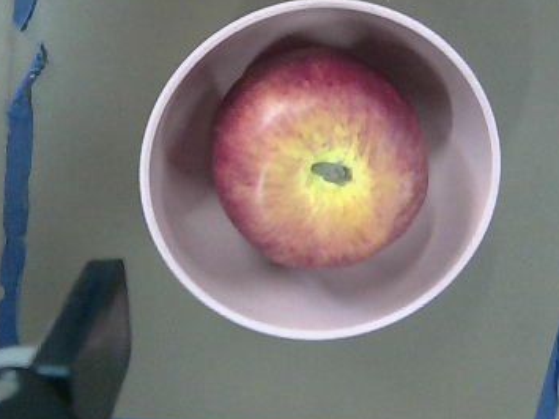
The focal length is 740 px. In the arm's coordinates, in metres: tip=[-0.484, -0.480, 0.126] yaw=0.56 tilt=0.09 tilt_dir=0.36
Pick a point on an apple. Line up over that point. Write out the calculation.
Apple: pixel (320, 153)
Going straight down, the gripper lands at: (315, 176)
Offset right in the image ≈ 0.002 m
Offset up in the image ≈ 0.007 m
Image right, in the arm's axes = (cos(yaw), sin(yaw)) = (cos(0.56), sin(0.56)) = (0.847, 0.531)
Image up, in the arm's axes = (-sin(yaw), cos(yaw)) = (-0.531, 0.847)
Move = offset right × image right + offset up × image up = 0.002 × (0.847, 0.531) + 0.007 × (-0.531, 0.847) = (-0.002, 0.007) m
New position = tip + move = (-0.484, -0.480) + (-0.002, 0.007) = (-0.486, -0.473) m
Length of the move = √((-0.002)² + 0.007²) = 0.007 m
Lined up already (within 0.02 m)? 0.007 < 0.02, so yes
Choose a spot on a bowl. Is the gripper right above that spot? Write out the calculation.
Bowl: pixel (296, 303)
Going straight down, the gripper lands at: (315, 176)
Offset right in the image ≈ -0.005 m
Offset up in the image ≈ -0.057 m
Image right, in the arm's axes = (cos(yaw), sin(yaw)) = (cos(0.56), sin(0.56)) = (0.847, 0.531)
Image up, in the arm's axes = (-sin(yaw), cos(yaw)) = (-0.531, 0.847)
Move = offset right × image right + offset up × image up = -0.005 × (0.847, 0.531) + (-0.057) × (-0.531, 0.847) = (0.026, -0.051) m
New position = tip + move = (-0.484, -0.480) + (0.026, -0.051) = (-0.458, -0.531) m
Length of the move = √(0.026² + (-0.051)²) = 0.057 m
Lined up (within 0.02 m)? 0.057 ≥ 0.02, so no
